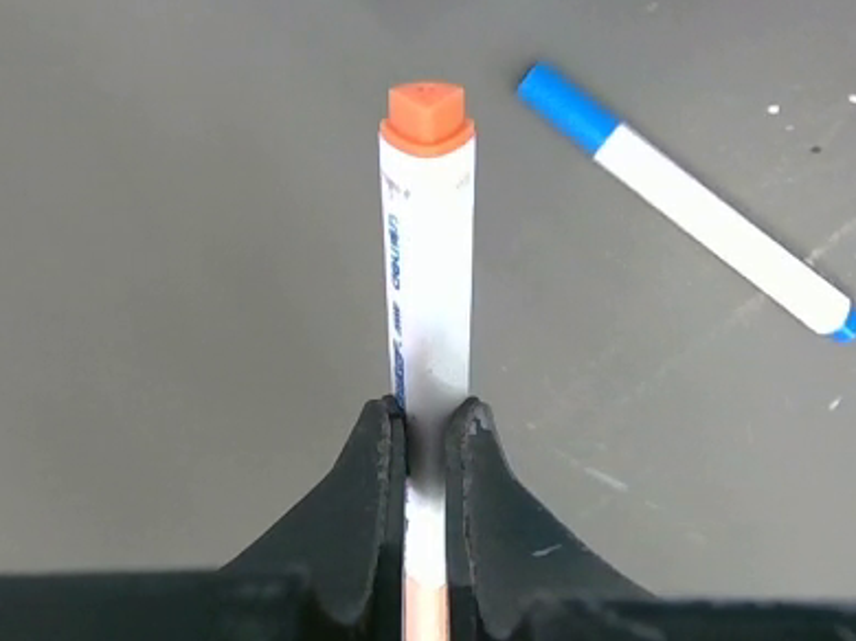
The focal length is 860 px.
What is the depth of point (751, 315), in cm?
26.3
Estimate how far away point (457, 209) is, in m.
0.118
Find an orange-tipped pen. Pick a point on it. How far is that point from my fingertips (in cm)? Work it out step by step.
Where the fingertips would meet: at (429, 423), depth ≈ 14.9 cm
Orange-tipped pen: at (429, 246), depth ≈ 11.9 cm
Forward = object depth - fingertip depth = 11.9 - 14.9 = -3.0 cm
Right of the fingertips ≈ 0.0 cm
Down from the fingertips ≈ -2.8 cm
Total distance = √(forward² + right² + down²) = √((-3.0)² + 0.0² + (-2.8)²) = 4.1 cm
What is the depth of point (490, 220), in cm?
27.5
